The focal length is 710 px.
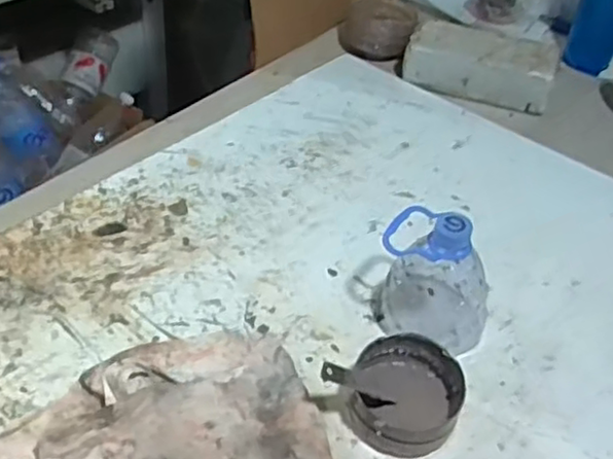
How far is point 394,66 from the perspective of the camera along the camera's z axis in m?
1.10

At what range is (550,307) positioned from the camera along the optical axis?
0.71 m

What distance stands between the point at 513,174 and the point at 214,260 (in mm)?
376

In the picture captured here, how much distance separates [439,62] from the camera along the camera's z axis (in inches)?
39.95

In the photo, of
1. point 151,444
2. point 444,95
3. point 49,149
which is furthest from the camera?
point 49,149

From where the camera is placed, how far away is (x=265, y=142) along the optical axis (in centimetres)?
89.5

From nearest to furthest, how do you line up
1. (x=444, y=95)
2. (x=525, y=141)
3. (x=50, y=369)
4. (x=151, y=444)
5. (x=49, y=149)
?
(x=151, y=444) < (x=50, y=369) < (x=525, y=141) < (x=444, y=95) < (x=49, y=149)

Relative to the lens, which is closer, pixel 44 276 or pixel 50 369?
pixel 50 369

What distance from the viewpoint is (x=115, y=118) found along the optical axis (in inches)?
66.02

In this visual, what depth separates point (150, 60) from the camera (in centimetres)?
204.5

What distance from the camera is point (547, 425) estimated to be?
23.56 inches

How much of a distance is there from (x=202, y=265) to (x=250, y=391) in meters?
0.17

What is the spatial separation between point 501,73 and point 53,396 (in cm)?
71.5

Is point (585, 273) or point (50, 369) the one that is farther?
point (585, 273)

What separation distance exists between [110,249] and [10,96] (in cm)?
93.9

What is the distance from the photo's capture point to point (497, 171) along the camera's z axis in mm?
864

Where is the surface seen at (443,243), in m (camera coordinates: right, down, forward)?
(0.116, 0.012, 0.598)

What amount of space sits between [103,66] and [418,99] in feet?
3.28

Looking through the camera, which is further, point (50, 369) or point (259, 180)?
point (259, 180)

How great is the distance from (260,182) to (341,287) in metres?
0.19

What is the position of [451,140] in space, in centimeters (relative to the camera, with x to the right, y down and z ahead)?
(19.0, -11.7, 93.3)

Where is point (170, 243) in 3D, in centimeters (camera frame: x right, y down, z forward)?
(-14.0, 1.4, 73.6)

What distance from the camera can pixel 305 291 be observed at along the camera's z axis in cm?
70.1
